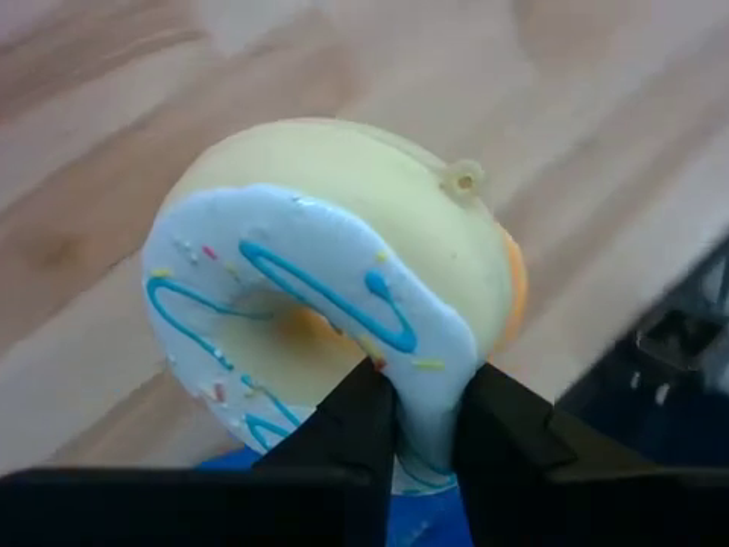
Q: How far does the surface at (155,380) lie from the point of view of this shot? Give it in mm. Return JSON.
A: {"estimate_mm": 216}
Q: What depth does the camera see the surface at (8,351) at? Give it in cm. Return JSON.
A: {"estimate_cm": 19.2}
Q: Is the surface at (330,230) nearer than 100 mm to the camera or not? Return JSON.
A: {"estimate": true}
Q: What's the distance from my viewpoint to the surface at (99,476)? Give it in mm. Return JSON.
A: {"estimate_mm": 35}
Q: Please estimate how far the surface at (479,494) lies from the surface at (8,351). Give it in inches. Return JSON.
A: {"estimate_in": 7.6}
